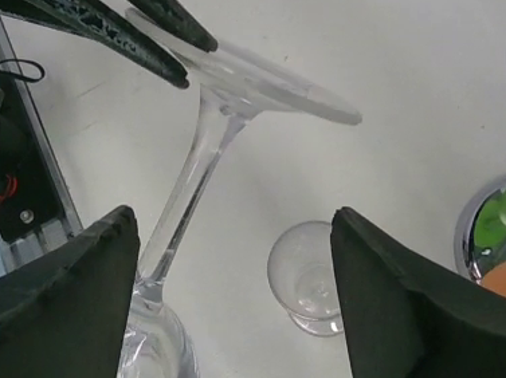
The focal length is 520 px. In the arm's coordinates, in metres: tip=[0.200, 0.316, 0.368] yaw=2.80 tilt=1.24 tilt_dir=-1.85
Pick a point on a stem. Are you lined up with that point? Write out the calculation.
Stem: pixel (220, 122)
Going straight down, the gripper lands at: (281, 280)
Offset right in the picture ~ 0.000 m
Offset up in the picture ~ 0.022 m
Picture right, in the arm's axes = (cos(yaw), sin(yaw)) = (cos(2.80), sin(2.80)) = (-0.942, 0.335)
Picture up, in the arm's axes = (-sin(yaw), cos(yaw)) = (-0.335, -0.942)
Move = offset right * picture right + offset up * picture up = 0.000 * (-0.942, 0.335) + 0.022 * (-0.335, -0.942) = (-0.007, -0.021) m
Target = tip + move = (0.200, 0.316) + (-0.007, -0.021) = (0.193, 0.295) m
Length of the move = sqrt((-0.007)**2 + (-0.021)**2) = 0.022 m
Lined up (within 0.02 m)? 0.022 >= 0.02, so no
